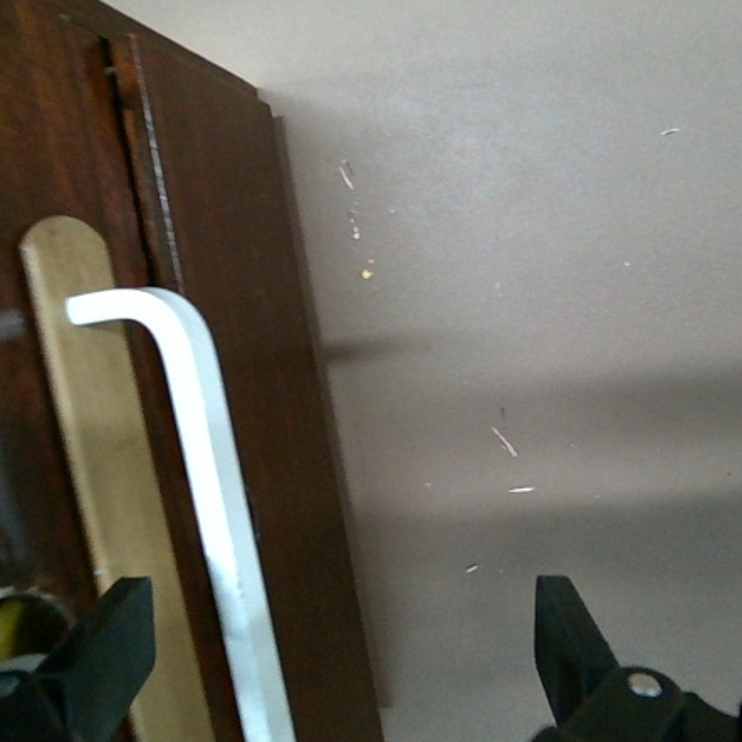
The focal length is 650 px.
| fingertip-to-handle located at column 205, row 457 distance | 4.9 cm |
